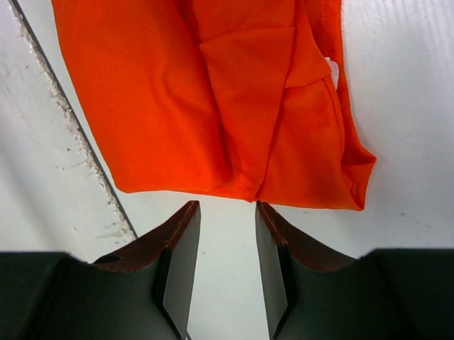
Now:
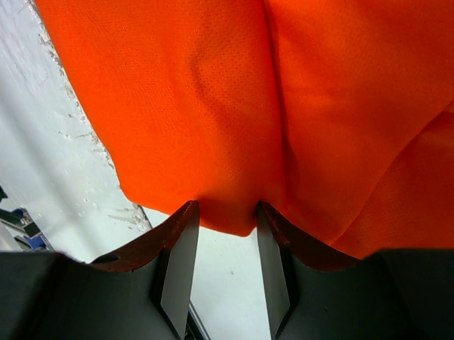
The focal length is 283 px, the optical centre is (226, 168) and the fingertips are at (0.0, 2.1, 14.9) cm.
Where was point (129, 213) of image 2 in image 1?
[116, 226]
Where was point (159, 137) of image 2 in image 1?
[149, 135]
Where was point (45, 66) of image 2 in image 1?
[51, 113]
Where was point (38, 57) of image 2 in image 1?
[45, 108]
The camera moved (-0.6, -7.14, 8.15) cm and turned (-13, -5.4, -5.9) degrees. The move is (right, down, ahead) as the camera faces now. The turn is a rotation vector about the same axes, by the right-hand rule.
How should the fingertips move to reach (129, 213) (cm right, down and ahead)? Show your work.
Match in image 1: (116, 226)
Lens distortion: small
With the camera's turn undone = (116, 226) rotated by (13, 5.4, 5.9) degrees = (145, 151)
Disparity in y = 151 − 213 = -62 px
Pixels from centre = 151 − 168 = -17 px
Depth = (focal length × move down − pixels from centre × move ahead) / disparity = (283 × (-7.14) − (-17) × 8.15) / (-62) = (-2020.62 − (-138.55)) / (-62) = -1882.07 / (-62) = 30.4 cm
Right of the camera = (x − centre x) × depth / focal length = (129 − 226) × 30.4 / 283 = -10.4 cm
Down from the camera = (y − centre y) × depth / focal length = (213 − 168) × 30.4 / 283 = 4.8 cm
Offset = (right, down, depth) − fingertips = (-10.4, 4.8, 30.4) − (0.0, 2.1, 14.9) = (-10.4, 2.7, 15.5) cm
Between the fingers? no
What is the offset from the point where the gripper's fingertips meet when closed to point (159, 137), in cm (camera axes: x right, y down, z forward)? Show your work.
Match in image 1: (149, 135)
Lens distortion: small
With the camera's turn undone = (149, 135) rotated by (13, 5.4, 5.9) degrees = (181, 62)
Disparity in y = 62 − 137 = -75 px
Pixels from centre = 62 − 168 = -106 px
Depth = (focal length × move down − pixels from centre × move ahead) / disparity = (283 × (-7.14) − (-106) × 8.15) / (-75) = (-2020.62 − (-863.9)) / (-75) = -1156.72 / (-75) = 15.4 cm
Right of the camera = (x − centre x) × depth / focal length = (159 − 226) × 15.4 / 283 = -3.6 cm
Down from the camera = (y − centre y) × depth / focal length = (137 − 168) × 15.4 / 283 = -1.7 cm
Offset = (right, down, depth) − fingertips = (-3.6, -1.7, 15.4) − (0.0, 2.1, 14.9) = (-3.6, -3.8, 0.5) cm
Between the fingers? no
